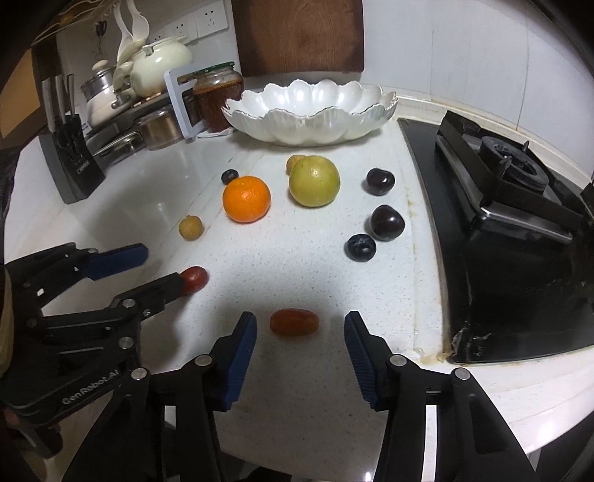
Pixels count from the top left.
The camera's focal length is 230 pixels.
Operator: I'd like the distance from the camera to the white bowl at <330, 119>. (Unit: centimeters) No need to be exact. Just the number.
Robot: 23
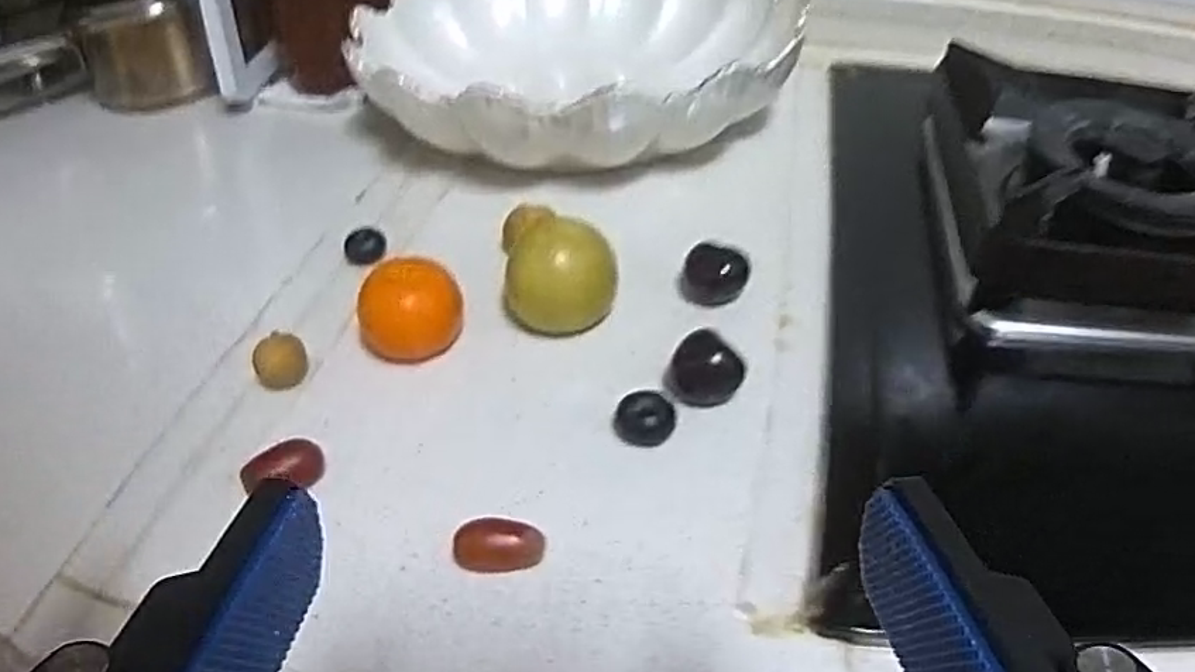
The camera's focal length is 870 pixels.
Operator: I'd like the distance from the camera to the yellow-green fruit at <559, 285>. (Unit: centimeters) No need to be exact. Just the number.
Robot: 35
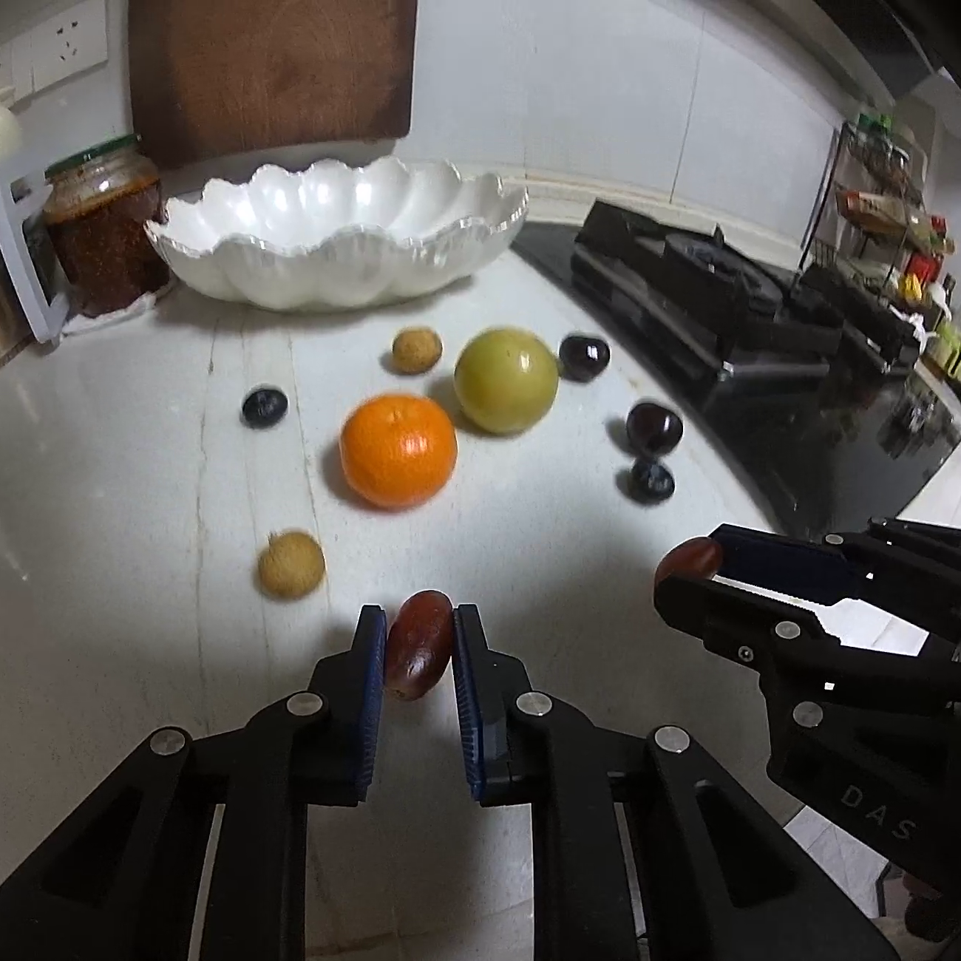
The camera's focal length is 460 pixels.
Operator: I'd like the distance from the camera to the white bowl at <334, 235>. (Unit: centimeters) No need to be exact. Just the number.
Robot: 19
